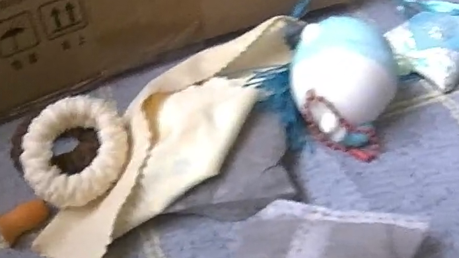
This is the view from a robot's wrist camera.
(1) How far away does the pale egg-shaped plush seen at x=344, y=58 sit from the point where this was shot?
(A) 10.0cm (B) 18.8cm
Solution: B
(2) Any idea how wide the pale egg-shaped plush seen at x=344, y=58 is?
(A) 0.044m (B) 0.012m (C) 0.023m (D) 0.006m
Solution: A
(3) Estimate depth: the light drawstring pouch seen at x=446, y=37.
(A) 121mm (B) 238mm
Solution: B
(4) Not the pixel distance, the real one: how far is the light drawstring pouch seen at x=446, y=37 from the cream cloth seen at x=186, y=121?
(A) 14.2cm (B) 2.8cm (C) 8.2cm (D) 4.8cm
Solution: A
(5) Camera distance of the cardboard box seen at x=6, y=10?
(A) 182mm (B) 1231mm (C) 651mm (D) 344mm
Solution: A
